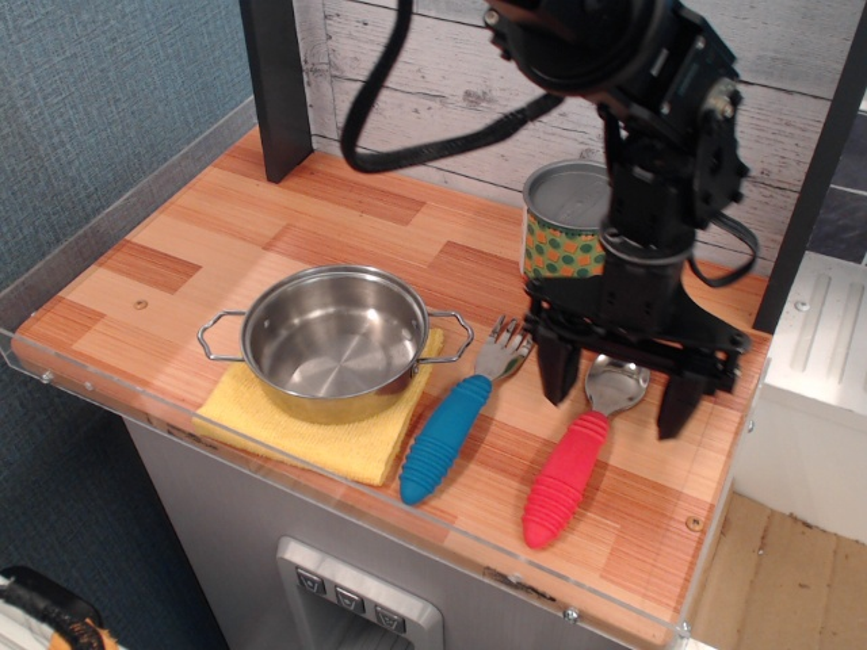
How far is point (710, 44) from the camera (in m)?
0.26
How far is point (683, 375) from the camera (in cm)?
37.0
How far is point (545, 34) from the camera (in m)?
0.22
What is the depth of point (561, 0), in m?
0.20
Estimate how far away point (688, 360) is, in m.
0.37
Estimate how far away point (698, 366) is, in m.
0.37
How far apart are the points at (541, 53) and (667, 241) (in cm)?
11.8
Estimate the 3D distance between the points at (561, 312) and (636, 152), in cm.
9.2
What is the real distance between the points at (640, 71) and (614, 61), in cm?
0.8
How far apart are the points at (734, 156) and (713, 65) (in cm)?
5.4
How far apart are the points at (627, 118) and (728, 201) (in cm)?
8.0
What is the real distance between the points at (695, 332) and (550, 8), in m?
0.20
